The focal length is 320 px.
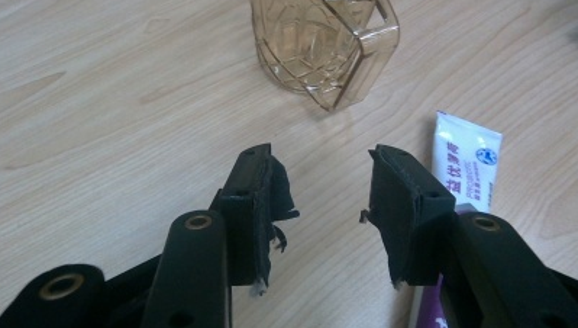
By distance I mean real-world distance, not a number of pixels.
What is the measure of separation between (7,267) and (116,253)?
2.32 inches

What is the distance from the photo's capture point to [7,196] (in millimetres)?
193

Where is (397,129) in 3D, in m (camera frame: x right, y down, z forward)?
(0.075, -0.023, 0.214)

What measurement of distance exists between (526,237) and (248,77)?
20.8cm

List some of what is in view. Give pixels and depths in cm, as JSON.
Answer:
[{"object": "tube", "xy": [467, 164], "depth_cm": 19.0}, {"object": "cup", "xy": [320, 41], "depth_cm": 17.0}]

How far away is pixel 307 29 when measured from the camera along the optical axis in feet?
0.545

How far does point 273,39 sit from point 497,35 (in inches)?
7.51

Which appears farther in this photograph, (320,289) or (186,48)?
(186,48)

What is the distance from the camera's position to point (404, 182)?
8.1cm

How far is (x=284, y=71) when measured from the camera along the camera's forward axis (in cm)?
20.5

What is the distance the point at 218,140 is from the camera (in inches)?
8.22

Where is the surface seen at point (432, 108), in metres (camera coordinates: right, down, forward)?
(0.102, -0.040, 0.221)

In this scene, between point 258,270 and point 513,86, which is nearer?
point 258,270

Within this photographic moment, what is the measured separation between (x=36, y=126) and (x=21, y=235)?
0.236 ft

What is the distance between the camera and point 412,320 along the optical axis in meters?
0.163

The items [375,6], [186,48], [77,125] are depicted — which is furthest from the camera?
[186,48]

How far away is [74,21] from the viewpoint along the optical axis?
243 millimetres

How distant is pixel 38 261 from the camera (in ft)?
0.589
